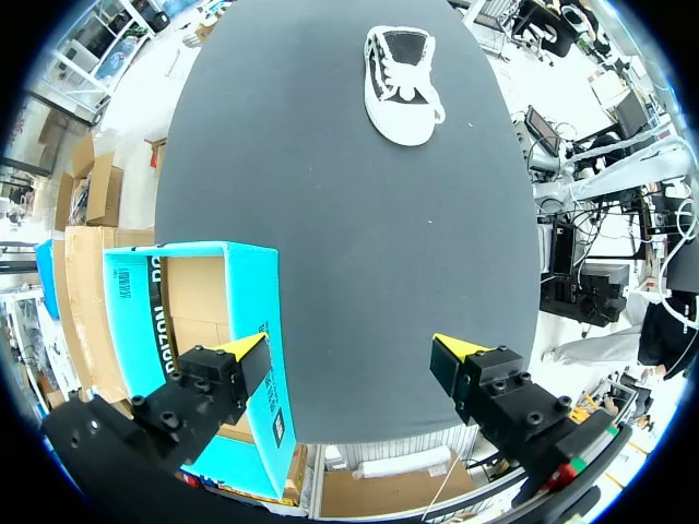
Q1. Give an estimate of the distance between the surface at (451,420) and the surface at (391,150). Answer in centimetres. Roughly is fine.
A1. Measured point to point, the surface at (451,420) and the surface at (391,150) are 48 cm apart.

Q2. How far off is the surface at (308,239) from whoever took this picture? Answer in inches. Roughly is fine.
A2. The z-distance from the camera to the surface at (308,239) is 12 in.

